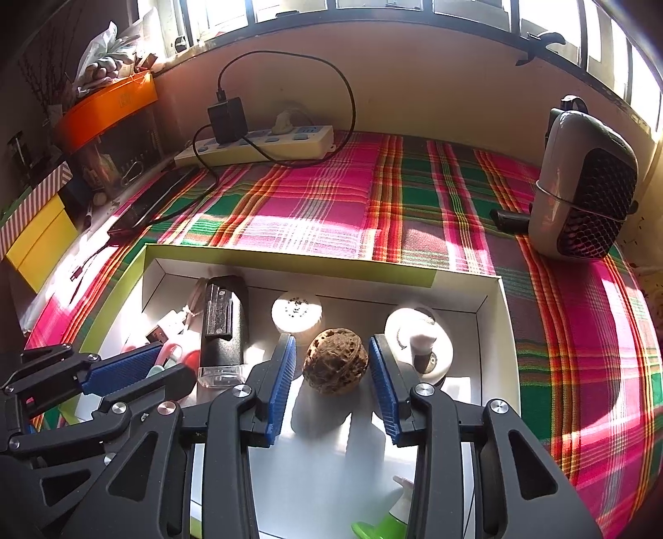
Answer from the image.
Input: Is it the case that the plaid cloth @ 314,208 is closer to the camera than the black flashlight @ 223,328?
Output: No
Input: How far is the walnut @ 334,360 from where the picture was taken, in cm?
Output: 10.5 cm
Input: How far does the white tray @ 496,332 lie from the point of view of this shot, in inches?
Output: 4.3 in
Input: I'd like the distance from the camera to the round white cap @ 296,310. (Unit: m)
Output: 0.130 m
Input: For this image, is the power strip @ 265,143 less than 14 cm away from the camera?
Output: No
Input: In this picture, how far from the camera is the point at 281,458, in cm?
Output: 9.9 cm
